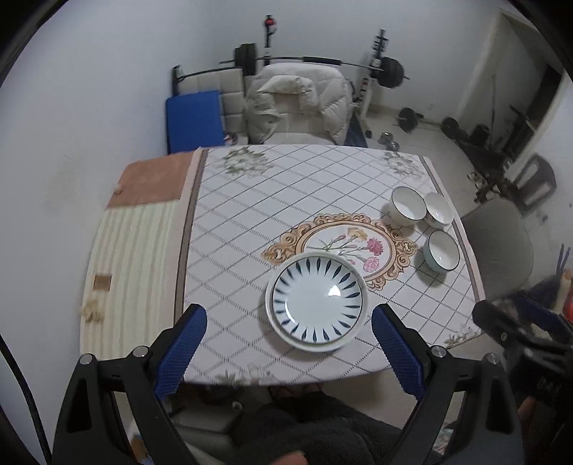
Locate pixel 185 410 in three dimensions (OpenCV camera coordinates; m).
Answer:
(-0.506, 0.832, 0.759)

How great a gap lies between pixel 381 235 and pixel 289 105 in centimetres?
91.5

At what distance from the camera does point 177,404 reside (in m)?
0.766

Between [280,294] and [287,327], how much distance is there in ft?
0.221

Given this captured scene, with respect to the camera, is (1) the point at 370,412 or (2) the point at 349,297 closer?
(2) the point at 349,297

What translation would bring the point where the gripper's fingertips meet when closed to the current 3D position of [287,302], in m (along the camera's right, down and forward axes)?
(0.000, 0.084, 0.299)

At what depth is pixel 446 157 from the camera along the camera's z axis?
1881 mm

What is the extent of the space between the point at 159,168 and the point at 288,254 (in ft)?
1.781

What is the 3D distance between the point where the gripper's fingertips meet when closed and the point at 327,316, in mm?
317

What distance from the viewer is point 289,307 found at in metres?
0.425

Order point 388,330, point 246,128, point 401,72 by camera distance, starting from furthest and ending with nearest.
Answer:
point 401,72 > point 246,128 > point 388,330

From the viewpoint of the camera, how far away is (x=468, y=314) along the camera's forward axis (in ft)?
1.419

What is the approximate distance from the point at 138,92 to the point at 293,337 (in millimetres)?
1036

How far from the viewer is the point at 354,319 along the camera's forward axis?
39.6 cm

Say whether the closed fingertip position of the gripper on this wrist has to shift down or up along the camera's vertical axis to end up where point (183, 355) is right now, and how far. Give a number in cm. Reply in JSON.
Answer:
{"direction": "down", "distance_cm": 1.9}

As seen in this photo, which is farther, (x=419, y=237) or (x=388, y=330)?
(x=419, y=237)

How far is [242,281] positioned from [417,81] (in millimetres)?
2762

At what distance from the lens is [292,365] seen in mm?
392

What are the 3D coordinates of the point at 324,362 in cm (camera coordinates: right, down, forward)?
(7.5, 24.3, 39.6)

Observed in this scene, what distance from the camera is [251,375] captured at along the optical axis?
37.9cm

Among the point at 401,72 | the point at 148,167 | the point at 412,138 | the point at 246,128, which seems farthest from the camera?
the point at 412,138

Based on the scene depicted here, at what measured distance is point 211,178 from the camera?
607mm

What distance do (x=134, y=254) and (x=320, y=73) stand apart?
116.1 centimetres

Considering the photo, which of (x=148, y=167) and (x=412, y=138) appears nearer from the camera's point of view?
(x=148, y=167)

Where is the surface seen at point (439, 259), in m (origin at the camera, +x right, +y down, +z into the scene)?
(0.411, 0.043, 0.490)

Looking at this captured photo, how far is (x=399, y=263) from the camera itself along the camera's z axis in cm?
50.1

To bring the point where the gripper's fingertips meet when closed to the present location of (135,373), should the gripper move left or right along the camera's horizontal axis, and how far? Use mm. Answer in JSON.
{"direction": "left", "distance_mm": 56}
